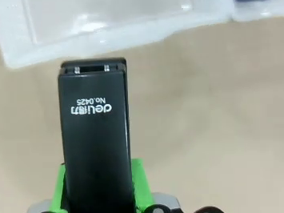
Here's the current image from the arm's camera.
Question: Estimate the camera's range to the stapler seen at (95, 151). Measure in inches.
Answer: 4.5 in

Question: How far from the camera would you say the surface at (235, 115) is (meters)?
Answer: 0.364 m

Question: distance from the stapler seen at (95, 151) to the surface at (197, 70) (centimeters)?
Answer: 25.1 cm

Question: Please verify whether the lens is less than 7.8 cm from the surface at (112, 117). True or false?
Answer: false

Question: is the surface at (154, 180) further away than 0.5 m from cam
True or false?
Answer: false

